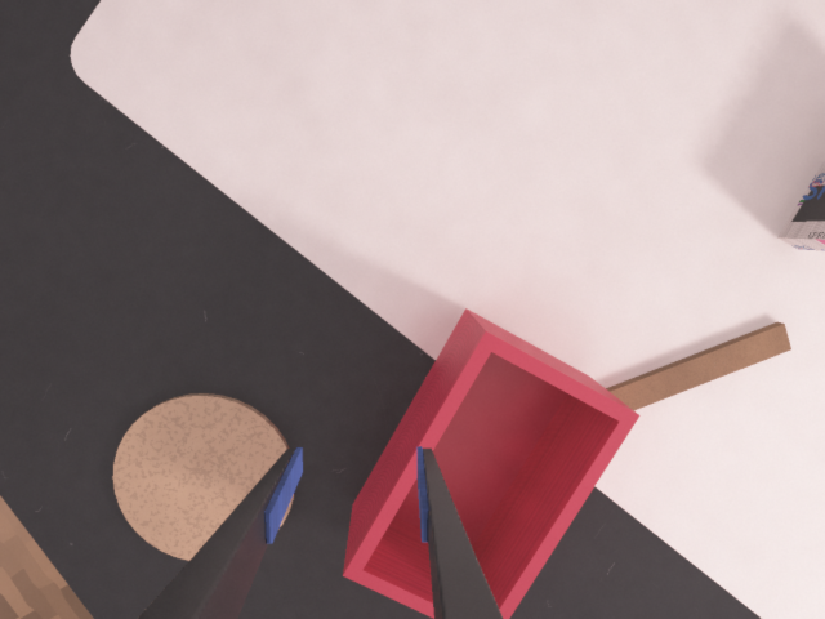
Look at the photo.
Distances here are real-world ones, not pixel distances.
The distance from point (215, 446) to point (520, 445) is 17.0 cm.
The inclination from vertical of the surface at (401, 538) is 0°.
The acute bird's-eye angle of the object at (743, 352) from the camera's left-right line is 22°.
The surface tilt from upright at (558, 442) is 0°.
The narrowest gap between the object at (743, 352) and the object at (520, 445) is 0.6 cm.
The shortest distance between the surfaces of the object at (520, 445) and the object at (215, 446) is 3.4 cm.
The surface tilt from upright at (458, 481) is 90°.
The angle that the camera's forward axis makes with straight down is 10°.
